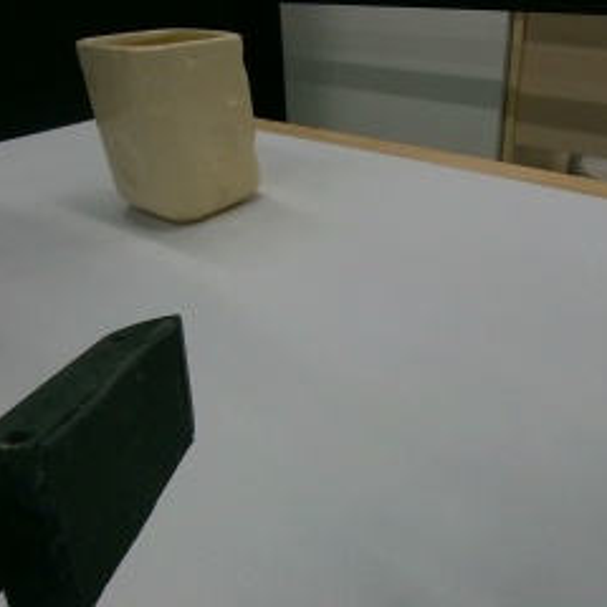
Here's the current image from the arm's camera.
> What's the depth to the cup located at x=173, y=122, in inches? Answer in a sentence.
Relative to the camera, the cup located at x=173, y=122 sits at a depth of 12.9 in.
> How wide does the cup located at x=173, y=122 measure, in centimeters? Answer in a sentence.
Edge to edge, the cup located at x=173, y=122 spans 9.8 cm.
